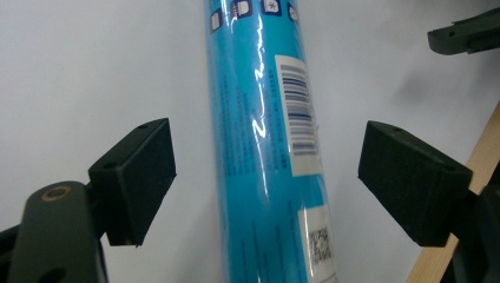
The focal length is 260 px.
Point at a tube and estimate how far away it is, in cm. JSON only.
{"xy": [260, 118], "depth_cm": 12.1}
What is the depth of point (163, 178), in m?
0.10
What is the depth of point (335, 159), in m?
0.18
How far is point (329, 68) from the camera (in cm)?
19.0
